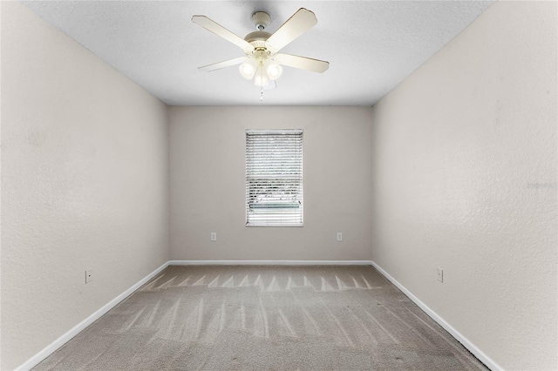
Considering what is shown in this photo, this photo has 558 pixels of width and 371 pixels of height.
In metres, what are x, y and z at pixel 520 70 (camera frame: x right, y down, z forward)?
(1.44, -0.68, 1.76)

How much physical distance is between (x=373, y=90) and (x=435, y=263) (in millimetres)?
2201

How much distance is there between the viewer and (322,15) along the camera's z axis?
2.08 m

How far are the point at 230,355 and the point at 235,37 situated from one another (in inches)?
86.4

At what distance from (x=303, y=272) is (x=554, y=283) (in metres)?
2.86

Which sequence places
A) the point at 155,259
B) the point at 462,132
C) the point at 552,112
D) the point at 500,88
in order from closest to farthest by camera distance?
1. the point at 552,112
2. the point at 500,88
3. the point at 462,132
4. the point at 155,259

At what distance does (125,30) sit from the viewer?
229cm

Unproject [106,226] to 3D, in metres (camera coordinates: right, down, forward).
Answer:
(-1.68, 0.40, 2.87)

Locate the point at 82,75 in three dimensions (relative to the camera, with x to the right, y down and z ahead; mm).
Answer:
(-1694, -950, 2537)

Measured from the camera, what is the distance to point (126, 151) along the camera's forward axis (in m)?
3.29

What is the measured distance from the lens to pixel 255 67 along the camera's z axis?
219cm

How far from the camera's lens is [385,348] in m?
2.20

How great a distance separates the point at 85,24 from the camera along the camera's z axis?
221 centimetres

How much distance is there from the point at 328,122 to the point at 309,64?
92.4 inches

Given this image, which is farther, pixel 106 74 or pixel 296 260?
pixel 296 260

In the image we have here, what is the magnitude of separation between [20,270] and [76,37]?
182 centimetres

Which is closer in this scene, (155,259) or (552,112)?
(552,112)

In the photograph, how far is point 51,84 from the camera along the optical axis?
7.19 ft

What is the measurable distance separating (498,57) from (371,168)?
2.61 metres

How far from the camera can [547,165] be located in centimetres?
159

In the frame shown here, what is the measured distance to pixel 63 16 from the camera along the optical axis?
2.11 meters

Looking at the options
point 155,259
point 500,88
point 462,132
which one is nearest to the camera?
point 500,88
